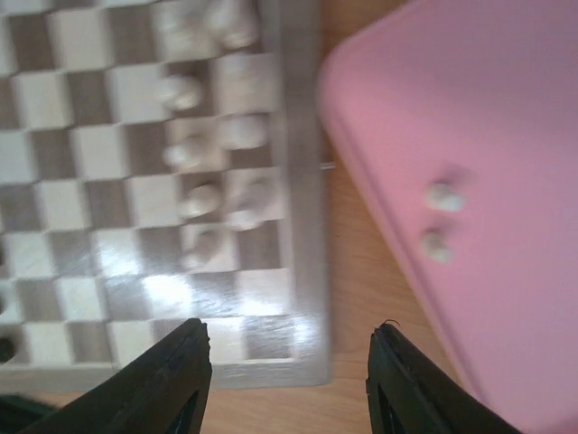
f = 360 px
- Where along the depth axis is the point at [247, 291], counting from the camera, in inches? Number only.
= 9
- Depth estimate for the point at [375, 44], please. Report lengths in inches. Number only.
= 8
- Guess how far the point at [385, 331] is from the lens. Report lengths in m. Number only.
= 0.09
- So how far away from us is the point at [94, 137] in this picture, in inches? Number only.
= 8
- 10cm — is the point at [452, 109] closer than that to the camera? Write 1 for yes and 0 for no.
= 0
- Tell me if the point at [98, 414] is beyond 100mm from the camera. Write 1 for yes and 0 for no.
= 0
